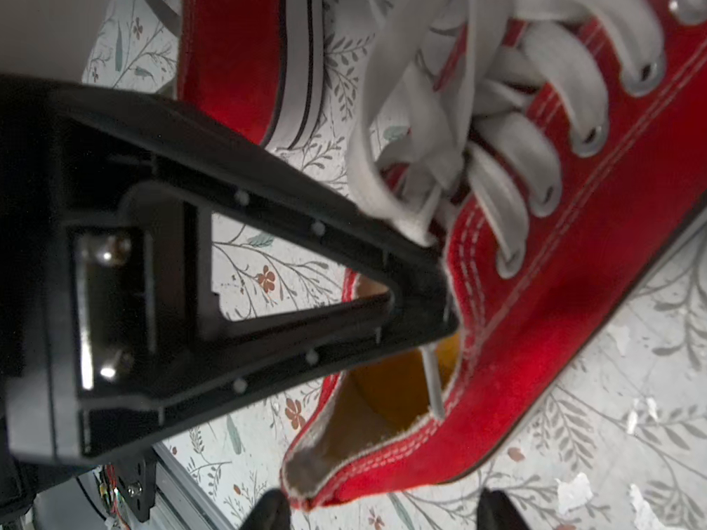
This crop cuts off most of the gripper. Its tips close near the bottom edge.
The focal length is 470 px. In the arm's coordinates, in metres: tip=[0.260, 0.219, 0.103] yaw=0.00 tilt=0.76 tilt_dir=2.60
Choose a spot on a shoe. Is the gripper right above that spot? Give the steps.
Shoe: pixel (646, 243)
Spot straight below the gripper: (503, 426)
Gap right in the picture ≈ 0.032 m
Gap up in the picture ≈ 0.050 m
Picture right, in the arm's axes = (cos(yaw), sin(yaw)) = (cos(0.00), sin(0.00)) = (1.000, 0.000)
Picture up, in the arm's axes = (-sin(yaw), cos(yaw)) = (0.000, 1.000)
Move = gap right × picture right + gap up × picture up = 0.032 × (1.000, 0.000) + 0.050 × (0.000, 1.000) = (0.032, 0.050) m
Goal = tip + move = (0.260, 0.219) + (0.032, 0.050) = (0.292, 0.269) m
Distance to move = √(0.032² + 0.050²) = 0.059 m
Lined up (within 0.02 m)? 0.059 ≥ 0.02, so no
